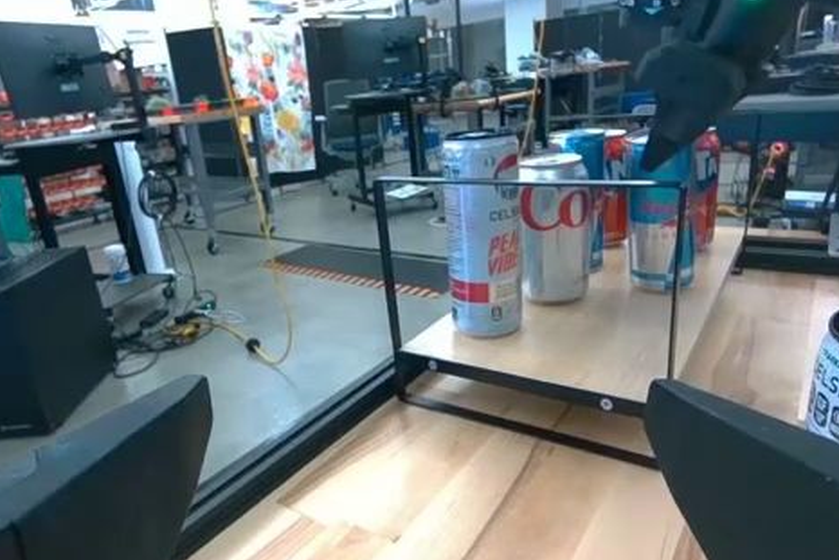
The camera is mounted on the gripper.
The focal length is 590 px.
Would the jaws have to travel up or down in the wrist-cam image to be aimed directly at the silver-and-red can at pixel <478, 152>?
up
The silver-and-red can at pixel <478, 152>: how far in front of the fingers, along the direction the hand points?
13.7 in
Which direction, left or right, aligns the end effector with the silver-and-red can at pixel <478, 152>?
right
